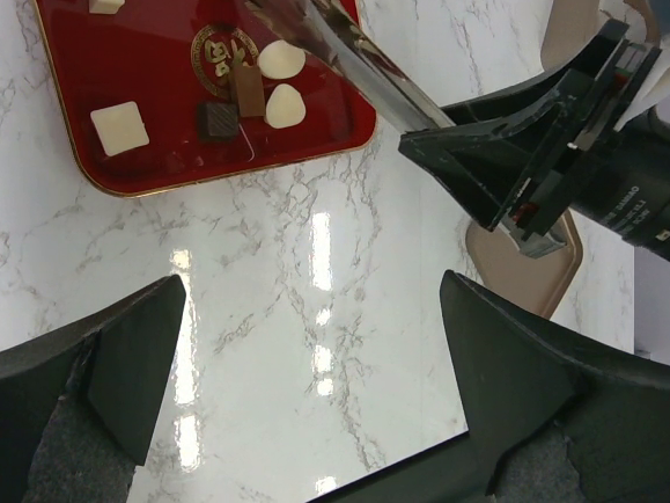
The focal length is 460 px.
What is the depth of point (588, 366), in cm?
7.2
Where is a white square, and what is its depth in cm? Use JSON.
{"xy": [118, 123], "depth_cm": 27.2}
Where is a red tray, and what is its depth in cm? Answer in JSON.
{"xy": [152, 56], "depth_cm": 30.0}
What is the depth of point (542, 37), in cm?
57.6
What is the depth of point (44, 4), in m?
0.264
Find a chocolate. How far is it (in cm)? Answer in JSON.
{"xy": [216, 117], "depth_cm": 31.0}
